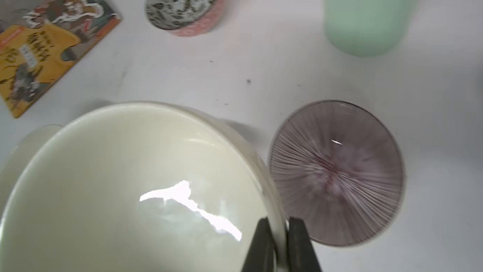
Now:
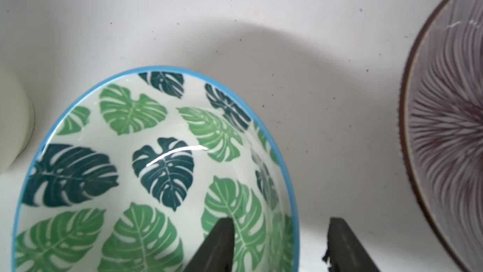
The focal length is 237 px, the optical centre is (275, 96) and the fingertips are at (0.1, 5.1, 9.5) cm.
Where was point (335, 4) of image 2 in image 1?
[269, 110]
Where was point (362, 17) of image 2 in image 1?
[280, 116]
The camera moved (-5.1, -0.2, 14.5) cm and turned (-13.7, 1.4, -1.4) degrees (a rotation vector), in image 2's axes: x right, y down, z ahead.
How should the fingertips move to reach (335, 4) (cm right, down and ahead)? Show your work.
Same point in image 1: (269, 110)
Lens distortion: small
Corrected for the turn = (269, 110) rotated by (13.7, -1.4, 1.4) degrees = (263, 53)
Disparity in x = 263 - 335 = -72 px
Pixels from centre = 263 - 275 = -12 px
Depth = (focal length * move right - pixels from centre * move ahead) / disparity = (237 * (-5.1) - (-12) * 14.5) / (-72) = (-1208.7 - (-174)) / (-72) = -1034.7 / (-72) = 14.4 cm
Right of the camera ≈ 3.6 cm
Down from the camera ≈ -5.2 cm
From the fingertips = (right, down, depth) - fingertips = (3.6, -5.2, 14.4) - (0.1, 5.1, 9.5) = (3.5, -10.3, 4.9) cm
Would the fingertips close on that exact spot? no
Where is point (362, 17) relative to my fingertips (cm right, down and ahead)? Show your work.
Same point in image 1: (280, 116)
Lens distortion: small
Corrected for the turn = (280, 116) rotated by (13.7, -1.4, 1.4) degrees = (274, 59)
Disparity in x = 274 - 362 = -88 px
Pixels from centre = 274 - 275 = -1 px
Depth = (focal length * move right - pixels from centre * move ahead) / disparity = (237 * (-5.1) - (-1) * 14.5) / (-88) = (-1208.7 - (-14.5)) / (-88) = -1194.2 / (-88) = 13.6 cm
Right of the camera ≈ 5.0 cm
Down from the camera ≈ -4.2 cm
From the fingertips = (right, down, depth) - fingertips = (5.0, -4.2, 13.6) - (0.1, 5.1, 9.5) = (4.9, -9.3, 4.1) cm
Would the fingertips close on that exact spot? no
